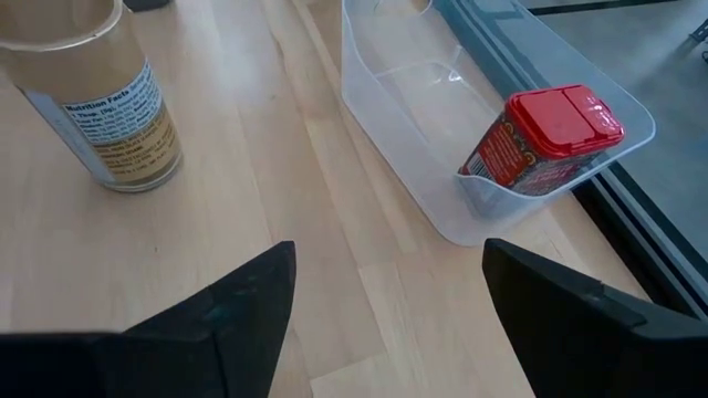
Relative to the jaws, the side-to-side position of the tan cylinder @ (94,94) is 13.2 centimetres to the left.
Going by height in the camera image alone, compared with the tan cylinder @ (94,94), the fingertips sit lower.
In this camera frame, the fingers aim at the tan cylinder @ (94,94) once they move up.
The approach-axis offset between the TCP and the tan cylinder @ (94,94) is 7.8 centimetres.
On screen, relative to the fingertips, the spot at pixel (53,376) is lower.
